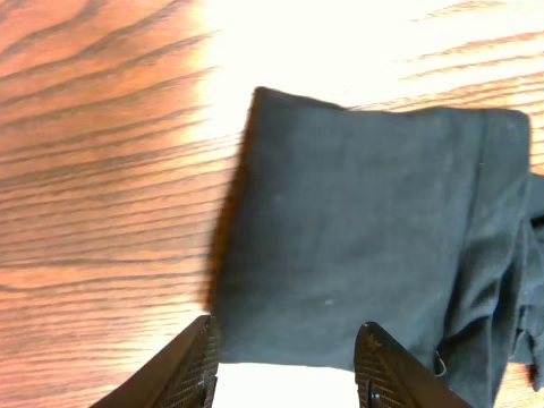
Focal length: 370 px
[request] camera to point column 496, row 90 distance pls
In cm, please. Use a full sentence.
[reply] Point column 496, row 90 lies at roughly 19.2 cm from the camera.
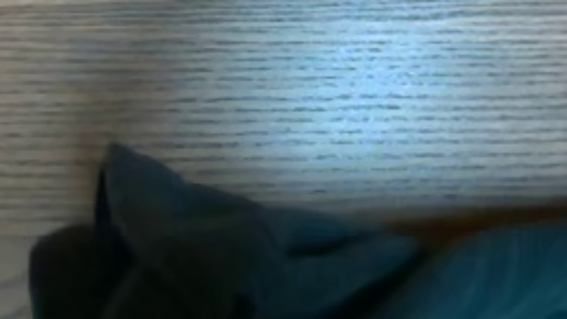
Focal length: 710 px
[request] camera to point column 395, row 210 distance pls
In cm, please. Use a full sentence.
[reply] Point column 395, row 210 lies at roughly 28.0 cm from the camera.
